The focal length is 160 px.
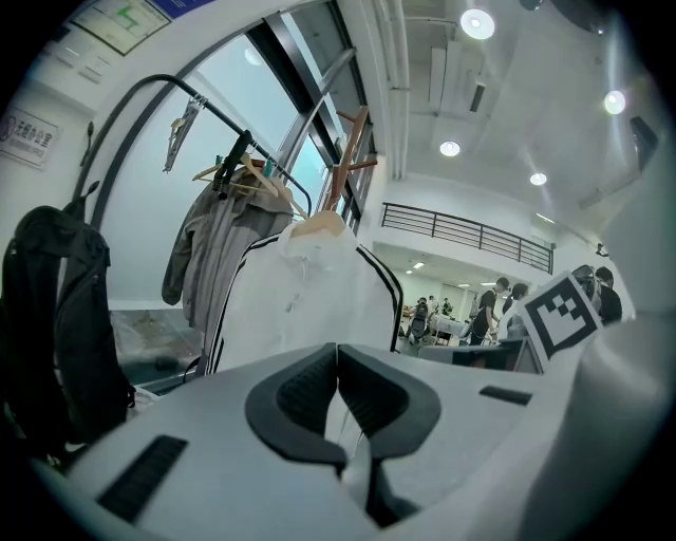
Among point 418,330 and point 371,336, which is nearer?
point 371,336

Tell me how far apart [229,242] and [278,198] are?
0.264 m

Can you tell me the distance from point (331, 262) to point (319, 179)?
5.736 ft

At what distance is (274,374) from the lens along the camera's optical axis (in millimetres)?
65

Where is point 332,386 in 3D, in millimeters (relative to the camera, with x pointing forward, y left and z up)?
(95, 3, -81)

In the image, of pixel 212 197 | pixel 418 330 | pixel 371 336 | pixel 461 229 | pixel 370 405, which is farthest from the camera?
pixel 461 229

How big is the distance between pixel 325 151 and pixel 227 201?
1.565 meters

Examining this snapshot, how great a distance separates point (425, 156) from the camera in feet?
12.128

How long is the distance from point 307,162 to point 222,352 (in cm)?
173.4

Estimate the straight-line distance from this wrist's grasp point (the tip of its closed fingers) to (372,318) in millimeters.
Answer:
231

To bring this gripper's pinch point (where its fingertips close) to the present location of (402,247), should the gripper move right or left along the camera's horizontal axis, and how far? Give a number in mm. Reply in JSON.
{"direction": "right", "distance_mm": 1890}

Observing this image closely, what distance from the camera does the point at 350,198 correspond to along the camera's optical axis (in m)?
2.731

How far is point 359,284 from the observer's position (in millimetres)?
346

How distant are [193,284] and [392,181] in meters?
5.422

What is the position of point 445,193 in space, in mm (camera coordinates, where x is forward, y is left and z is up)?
(3993, -3272, 2224)

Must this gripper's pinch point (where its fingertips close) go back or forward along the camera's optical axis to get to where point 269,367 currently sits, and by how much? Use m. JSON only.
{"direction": "back", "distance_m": 0.038}

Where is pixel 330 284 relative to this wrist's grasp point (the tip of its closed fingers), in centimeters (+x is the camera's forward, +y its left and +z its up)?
(24.7, 2.2, 1.5)

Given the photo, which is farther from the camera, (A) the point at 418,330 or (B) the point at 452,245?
(B) the point at 452,245

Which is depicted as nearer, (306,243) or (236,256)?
(306,243)

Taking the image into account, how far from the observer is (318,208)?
1.839 m

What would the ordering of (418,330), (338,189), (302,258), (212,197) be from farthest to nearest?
(418,330), (212,197), (338,189), (302,258)

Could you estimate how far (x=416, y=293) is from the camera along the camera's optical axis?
4935 millimetres

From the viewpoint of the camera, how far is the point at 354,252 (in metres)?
0.368

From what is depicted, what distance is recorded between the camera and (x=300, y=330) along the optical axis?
1.113 ft

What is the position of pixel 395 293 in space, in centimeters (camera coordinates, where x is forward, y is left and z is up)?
(32.6, -12.6, -5.4)

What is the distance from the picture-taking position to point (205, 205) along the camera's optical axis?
543 millimetres

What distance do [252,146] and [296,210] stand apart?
0.337 meters
